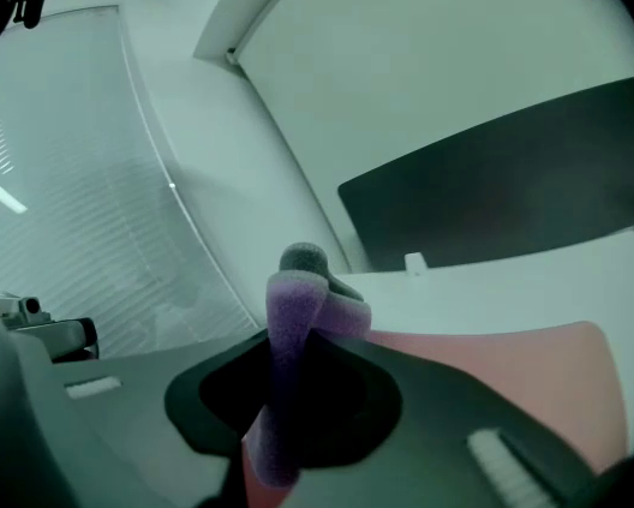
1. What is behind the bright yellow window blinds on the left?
The blinds on the left are not bright yellow; they look pale grey-green.
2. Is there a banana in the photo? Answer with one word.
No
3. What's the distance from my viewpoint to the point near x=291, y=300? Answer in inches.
It's roughly 3.4 inches from the lens.
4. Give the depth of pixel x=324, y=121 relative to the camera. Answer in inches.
I'd estimate 20.0 inches.
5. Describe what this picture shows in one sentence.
A soft purple and grey object is seen close up at a dark gripper, with a window with blinds, pale walls and a large dark panel behind it.
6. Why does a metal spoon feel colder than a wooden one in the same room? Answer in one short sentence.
Metal carries heat away from your hand faster than wood does.
